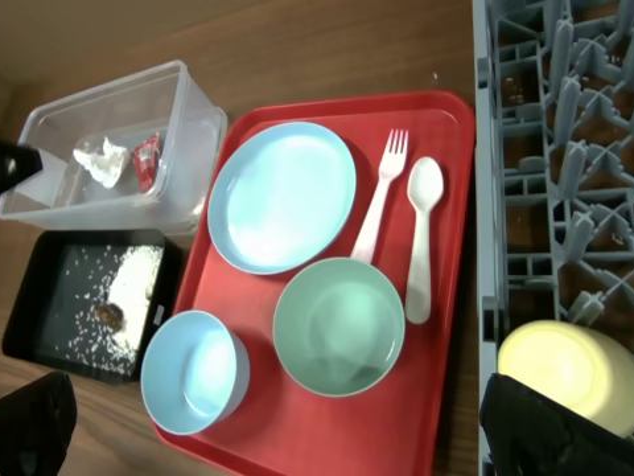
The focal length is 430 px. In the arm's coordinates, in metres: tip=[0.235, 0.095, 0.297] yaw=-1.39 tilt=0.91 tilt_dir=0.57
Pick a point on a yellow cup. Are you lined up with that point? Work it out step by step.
Yellow cup: pixel (575, 377)
Spot straight below the gripper: (446, 409)
Error right in the picture ≈ 0.081 m
Error up in the picture ≈ 0.015 m
Picture right, in the arm's axes = (cos(yaw), sin(yaw)) = (cos(-1.39), sin(-1.39)) = (0.180, -0.984)
Picture up, in the arm's axes = (-sin(yaw), cos(yaw)) = (0.984, 0.180)
Move = error right × picture right + error up × picture up = 0.081 × (0.180, -0.984) + 0.015 × (0.984, 0.180) = (0.029, -0.077) m
New position = tip + move = (0.235, 0.095) + (0.029, -0.077) = (0.264, 0.018) m
Distance to move = √(0.029² + (-0.077)²) = 0.082 m
Lined up (within 0.02 m)? 0.082 ≥ 0.02, so no
